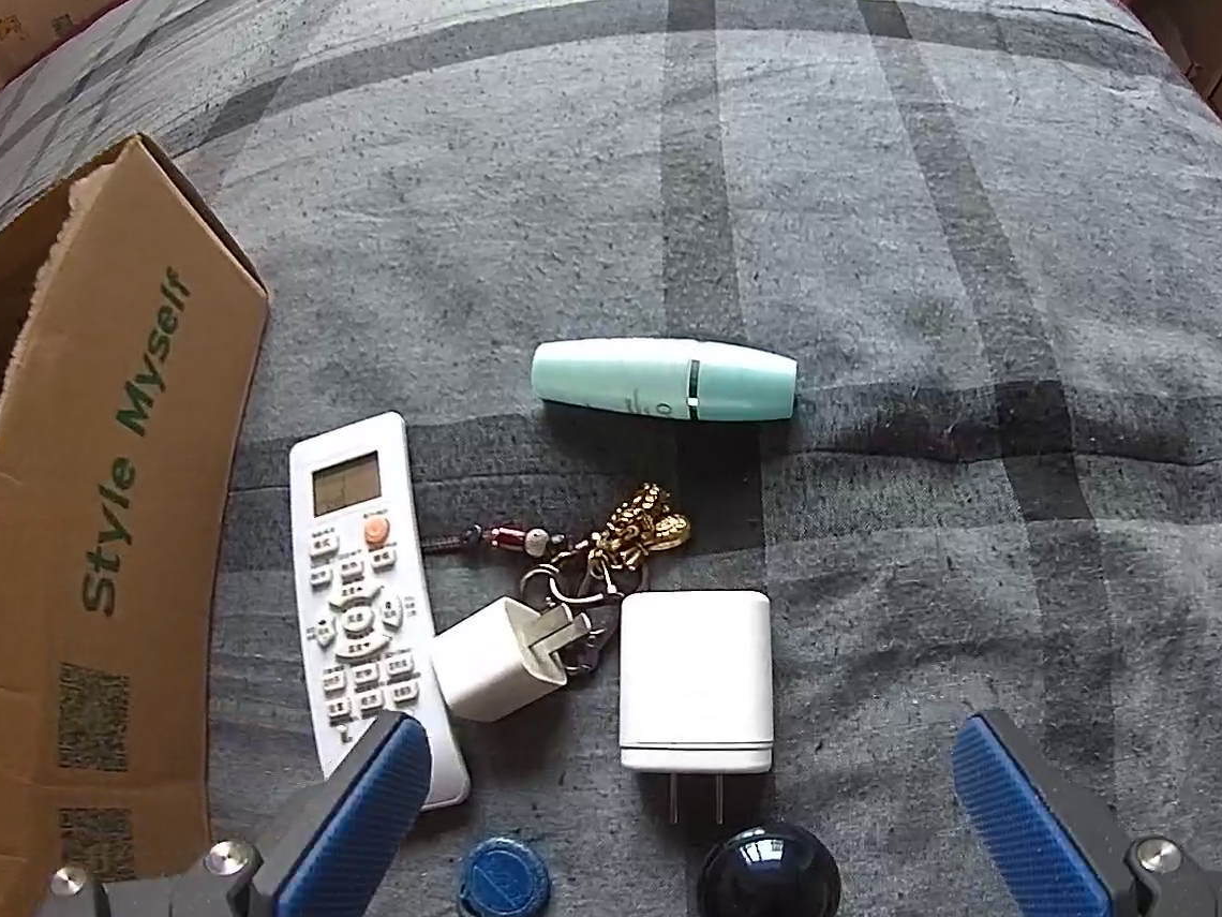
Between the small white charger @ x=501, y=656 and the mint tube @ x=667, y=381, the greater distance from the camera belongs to the mint tube.
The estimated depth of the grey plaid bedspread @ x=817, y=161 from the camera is 255 mm.
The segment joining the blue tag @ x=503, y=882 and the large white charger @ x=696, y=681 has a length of 86 mm.
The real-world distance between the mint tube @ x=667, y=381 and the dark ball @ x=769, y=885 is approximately 148 mm.
